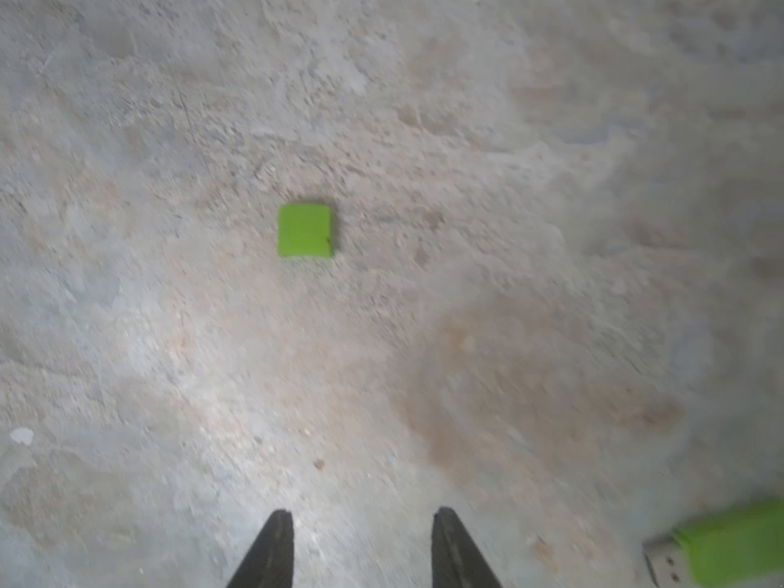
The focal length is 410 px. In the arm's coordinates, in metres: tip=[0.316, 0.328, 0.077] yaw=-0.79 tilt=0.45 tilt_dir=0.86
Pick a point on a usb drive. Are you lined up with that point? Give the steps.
Usb drive: pixel (739, 545)
Where the gripper would land: (370, 435)
Gap right in the picture ≈ 0.128 m
Gap up in the picture ≈ -0.030 m
Picture right, in the arm's axes = (cos(yaw), sin(yaw)) = (cos(-0.79), sin(-0.79)) = (0.704, -0.710)
Picture up, in the arm's axes = (-sin(yaw), cos(yaw)) = (0.710, 0.704)
Move = gap right × picture right + gap up × picture up = 0.128 × (0.704, -0.710) + (-0.030) × (0.710, 0.704) = (0.069, -0.112) m
New position = tip + move = (0.316, 0.328) + (0.069, -0.112) = (0.385, 0.216) m
Length of the move = √(0.069² + (-0.112)²) = 0.132 m
Lined up (within 0.02 m)? 0.132 ≥ 0.02, so no
